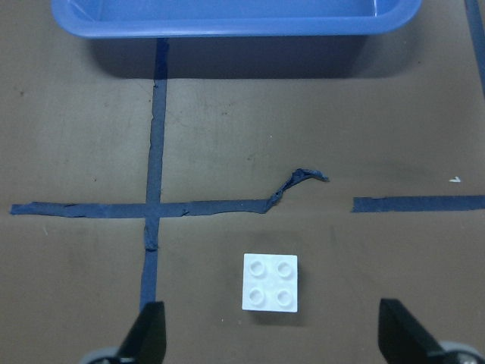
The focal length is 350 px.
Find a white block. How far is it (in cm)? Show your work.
Pixel: (270, 276)
Edge pixels: (269, 310), (271, 255)
Apparent span = √((271 − 269)² + (310 − 255)²) = 55 px
Actual span ≈ 3.1 cm
Depth = focal length × actual span ÷ apparent span = 350 × 3.1 ÷ 55 = 19.7 cm
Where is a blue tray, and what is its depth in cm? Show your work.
Pixel: (85, 18)
Edge pixels: (56, 18), (411, 18)
Apparent span = 411 − 56 = 355 px
Actual span ≈ 24.3 cm
Depth = focal length × actual span ÷ apparent span = 350 × 24.3 ÷ 355 = 24.0 cm
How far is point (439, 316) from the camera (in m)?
0.211
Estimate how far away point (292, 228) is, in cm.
23.1
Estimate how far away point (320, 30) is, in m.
0.230
